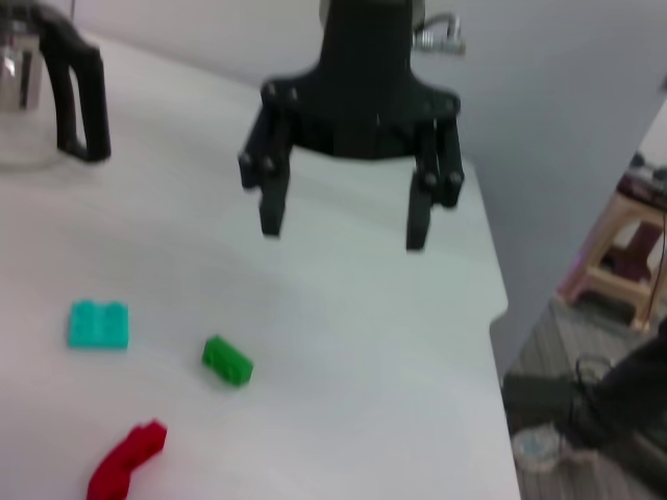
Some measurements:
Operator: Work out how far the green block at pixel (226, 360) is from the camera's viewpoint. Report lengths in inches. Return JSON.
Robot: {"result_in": 14.3}
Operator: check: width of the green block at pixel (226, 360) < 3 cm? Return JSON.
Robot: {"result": true}
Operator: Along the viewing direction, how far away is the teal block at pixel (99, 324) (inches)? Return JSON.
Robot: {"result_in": 14.3}
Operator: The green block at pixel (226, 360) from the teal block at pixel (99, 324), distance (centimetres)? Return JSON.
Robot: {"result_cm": 7.5}
